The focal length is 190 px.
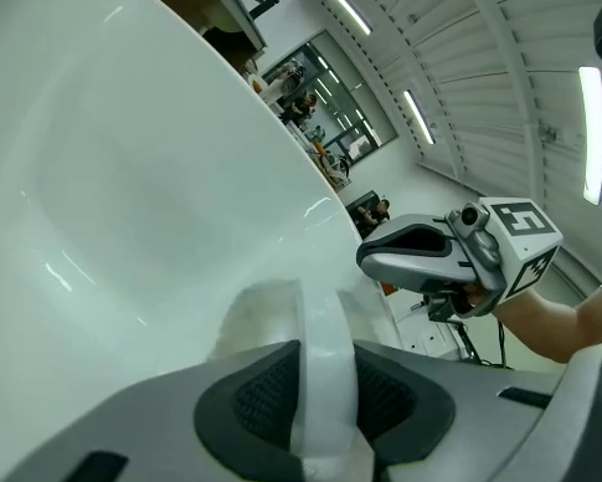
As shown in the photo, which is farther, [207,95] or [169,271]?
[169,271]

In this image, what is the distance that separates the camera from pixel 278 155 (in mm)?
302

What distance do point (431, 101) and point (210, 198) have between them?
4228 millimetres

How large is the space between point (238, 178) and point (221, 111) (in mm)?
113

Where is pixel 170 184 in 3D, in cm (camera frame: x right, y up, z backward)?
(-21.5, 9.5, -27.5)

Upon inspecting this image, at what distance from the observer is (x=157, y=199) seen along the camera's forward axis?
0.903 ft

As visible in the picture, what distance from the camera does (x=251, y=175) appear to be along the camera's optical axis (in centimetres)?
30.4

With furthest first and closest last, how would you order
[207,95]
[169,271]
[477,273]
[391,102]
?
[391,102], [169,271], [207,95], [477,273]

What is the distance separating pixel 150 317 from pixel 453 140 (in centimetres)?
458.8

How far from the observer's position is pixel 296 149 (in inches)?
11.93

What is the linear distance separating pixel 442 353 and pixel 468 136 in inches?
136.42

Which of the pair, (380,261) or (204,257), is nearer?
(380,261)

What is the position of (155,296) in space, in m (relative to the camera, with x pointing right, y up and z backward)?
(-0.287, -0.104, -0.312)

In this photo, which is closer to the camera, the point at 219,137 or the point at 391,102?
the point at 219,137

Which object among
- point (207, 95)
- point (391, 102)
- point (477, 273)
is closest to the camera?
point (477, 273)

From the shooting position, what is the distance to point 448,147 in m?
2.852

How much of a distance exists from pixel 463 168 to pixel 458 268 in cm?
453.2

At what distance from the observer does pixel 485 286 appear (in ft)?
0.380

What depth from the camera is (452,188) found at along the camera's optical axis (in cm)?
320.8

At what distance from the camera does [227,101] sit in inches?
10.06

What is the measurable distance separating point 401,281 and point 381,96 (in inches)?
210.89

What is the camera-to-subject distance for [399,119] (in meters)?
3.903

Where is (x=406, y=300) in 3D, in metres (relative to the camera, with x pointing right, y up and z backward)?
(1.242, -0.693, -1.954)
